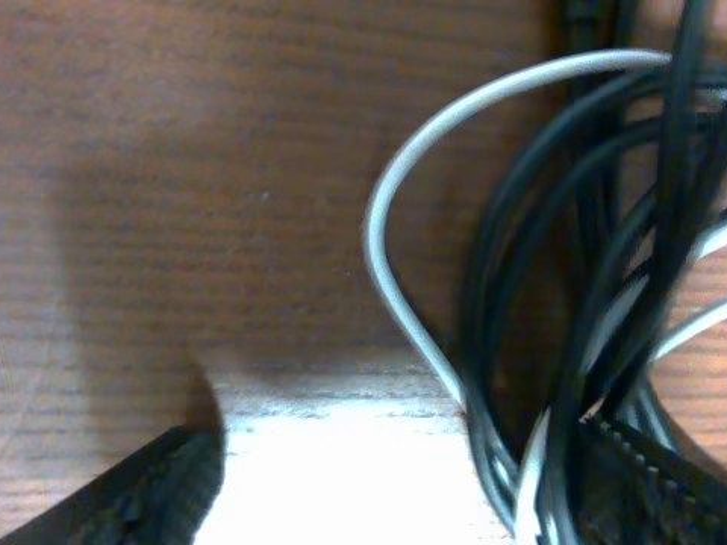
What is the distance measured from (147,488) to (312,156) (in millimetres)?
60

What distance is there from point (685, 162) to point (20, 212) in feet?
0.379

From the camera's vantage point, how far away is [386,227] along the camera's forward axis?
0.092m

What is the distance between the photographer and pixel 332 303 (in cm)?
9.4

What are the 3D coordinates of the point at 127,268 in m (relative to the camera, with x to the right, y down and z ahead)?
(-0.042, -0.001, 0.089)

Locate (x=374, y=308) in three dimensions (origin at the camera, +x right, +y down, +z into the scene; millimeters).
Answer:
(2, 7, 96)

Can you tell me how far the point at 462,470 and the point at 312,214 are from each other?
6.4cm

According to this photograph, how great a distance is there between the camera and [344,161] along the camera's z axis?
88 millimetres

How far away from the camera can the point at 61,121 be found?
8.2 centimetres

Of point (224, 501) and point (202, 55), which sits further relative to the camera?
point (224, 501)

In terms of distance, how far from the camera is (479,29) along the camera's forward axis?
0.280 feet

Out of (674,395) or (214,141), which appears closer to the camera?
(214,141)

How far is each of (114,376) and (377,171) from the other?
62 millimetres

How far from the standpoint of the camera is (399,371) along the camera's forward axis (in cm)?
9.9

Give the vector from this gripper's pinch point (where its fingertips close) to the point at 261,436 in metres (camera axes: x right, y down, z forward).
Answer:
(-0.023, -0.001, 0.004)

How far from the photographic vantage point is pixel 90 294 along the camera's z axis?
0.293ft

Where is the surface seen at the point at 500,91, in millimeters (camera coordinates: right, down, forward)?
(25, -33, 88)

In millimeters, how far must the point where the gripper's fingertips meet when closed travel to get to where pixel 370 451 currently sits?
9

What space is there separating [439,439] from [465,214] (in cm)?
4.8

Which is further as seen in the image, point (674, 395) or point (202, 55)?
point (674, 395)

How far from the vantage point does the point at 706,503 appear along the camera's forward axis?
0.062 m

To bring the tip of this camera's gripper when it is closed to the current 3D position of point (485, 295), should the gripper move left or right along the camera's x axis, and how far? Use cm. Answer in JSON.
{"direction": "right", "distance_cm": 2.1}

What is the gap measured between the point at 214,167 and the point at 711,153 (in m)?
0.088

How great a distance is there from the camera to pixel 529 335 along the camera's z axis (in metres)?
0.098
